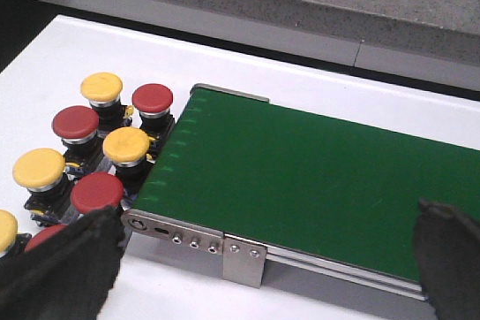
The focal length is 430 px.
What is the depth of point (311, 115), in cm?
41.8
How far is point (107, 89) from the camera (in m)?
0.41
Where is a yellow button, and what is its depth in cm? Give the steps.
Pixel: (40, 167)
Edge pixels: (13, 168), (63, 168)
Span in the image = 63 − 13 = 50 px
True span ≈ 3.7 cm
Depth = focal length × true span / span in the image = 430 × 3.7 / 50 = 31.8 cm
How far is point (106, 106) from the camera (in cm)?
41.4
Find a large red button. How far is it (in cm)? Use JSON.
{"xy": [75, 123], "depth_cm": 37.5}
